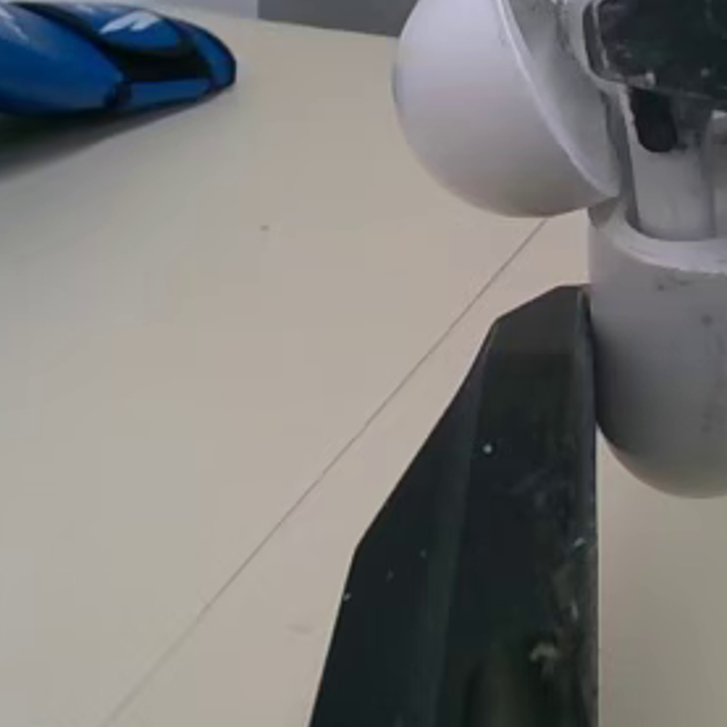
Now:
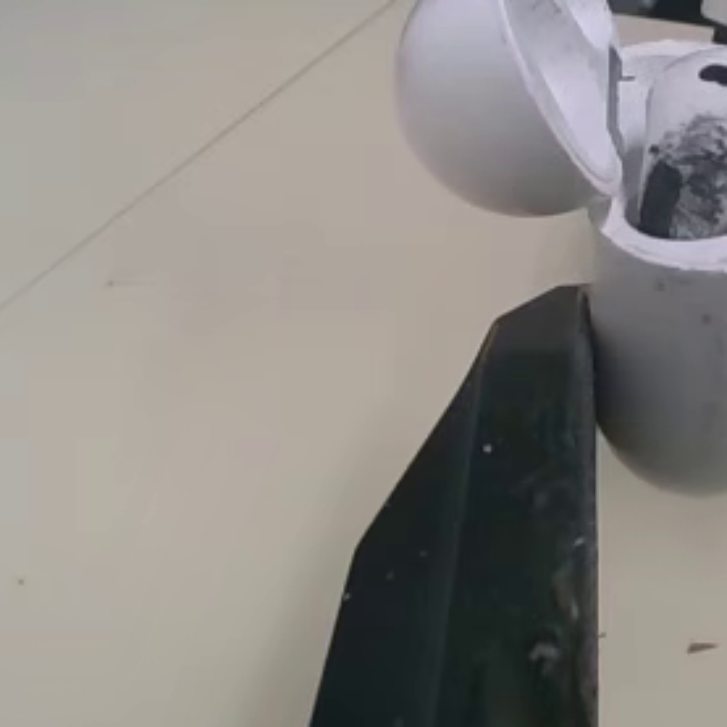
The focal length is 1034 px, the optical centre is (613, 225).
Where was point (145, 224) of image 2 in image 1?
[406, 318]
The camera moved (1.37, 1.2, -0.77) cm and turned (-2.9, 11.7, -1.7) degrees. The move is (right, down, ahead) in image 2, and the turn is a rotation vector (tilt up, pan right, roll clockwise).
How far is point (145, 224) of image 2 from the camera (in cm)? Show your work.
In image 1: (406, 318)
Lens distortion: small
Corrected for the turn = (406, 318) rotated by (2.9, -11.7, 1.7) degrees = (173, 260)
Parallax in y = 260 - 224 = 36 px
Pixels from centre = 260 - 225 = 35 px
Depth = (focal length · move down - pixels from centre · move ahead) / parallax = (1034 · 1.2 - 35 · (-0.77)) / 36 = (1240.8 - (-26.95)) / 36 = 1267.75 / 36 = 35.2 cm
